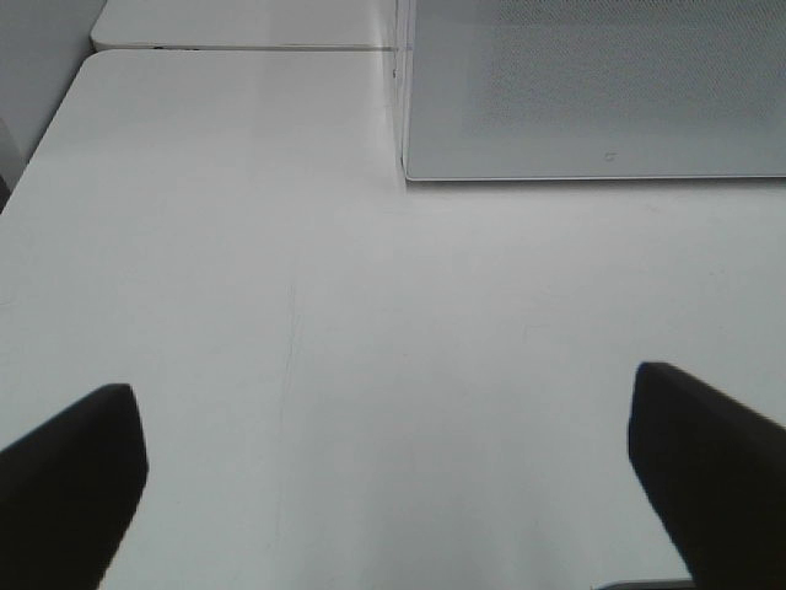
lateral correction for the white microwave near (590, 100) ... Right.
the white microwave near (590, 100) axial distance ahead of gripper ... 0.38m.
